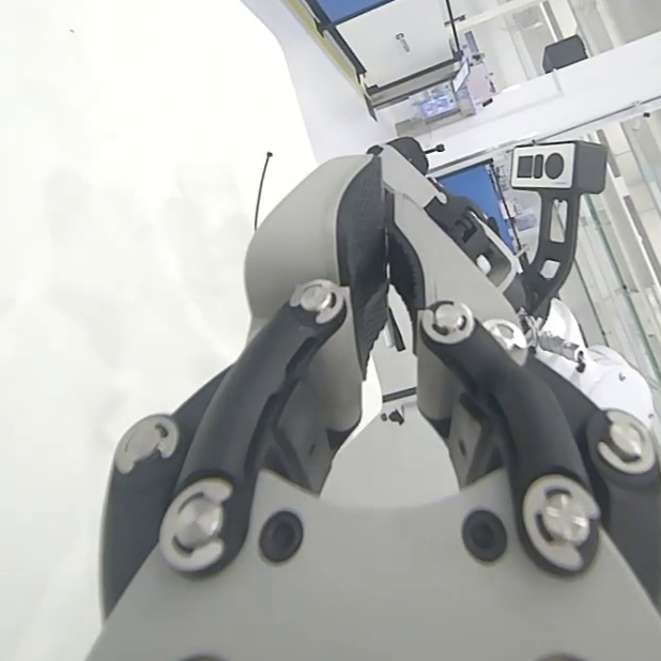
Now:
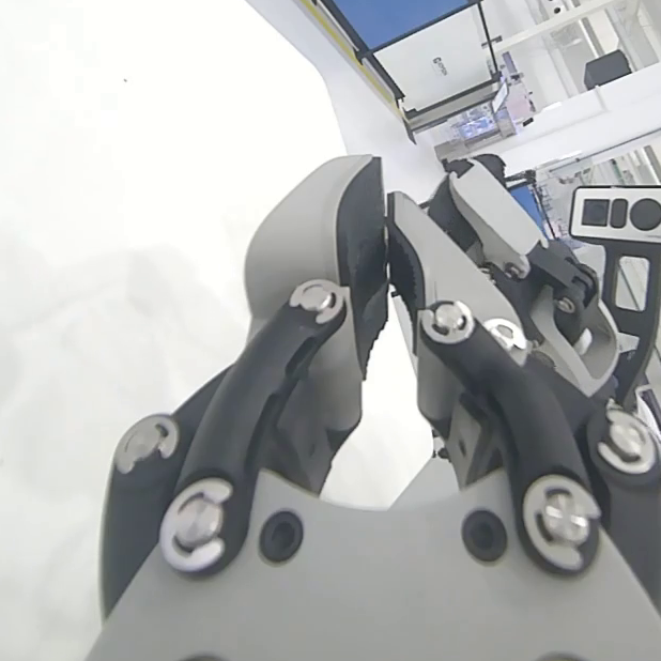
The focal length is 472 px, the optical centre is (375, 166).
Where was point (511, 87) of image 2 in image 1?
[472, 67]
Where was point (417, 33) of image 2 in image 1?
[380, 7]
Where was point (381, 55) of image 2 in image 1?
[343, 28]
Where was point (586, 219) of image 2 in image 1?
[518, 174]
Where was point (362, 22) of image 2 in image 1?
out of view
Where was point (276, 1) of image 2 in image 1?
out of view
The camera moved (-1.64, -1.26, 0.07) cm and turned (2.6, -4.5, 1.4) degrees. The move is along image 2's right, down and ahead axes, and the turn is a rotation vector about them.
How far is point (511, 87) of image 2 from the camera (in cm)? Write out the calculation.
Same point in image 1: (472, 67)
Lens distortion: small
Without the rotation = (472, 67) rotated by (-2.6, 4.5, -1.4) degrees = (508, 85)
Parallax in x = 508 - 511 = -3 px, too small to triangulate
Depth by eye ≈ 359.1 cm
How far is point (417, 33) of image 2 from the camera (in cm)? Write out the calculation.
Same point in image 1: (380, 7)
Lens distortion: small
Without the rotation = (380, 7) rotated by (-2.6, 4.5, -1.4) degrees = (413, 29)
Parallax in x = 413 - 417 = -4 px, too small to triangulate
Depth by eye ≈ 261.7 cm
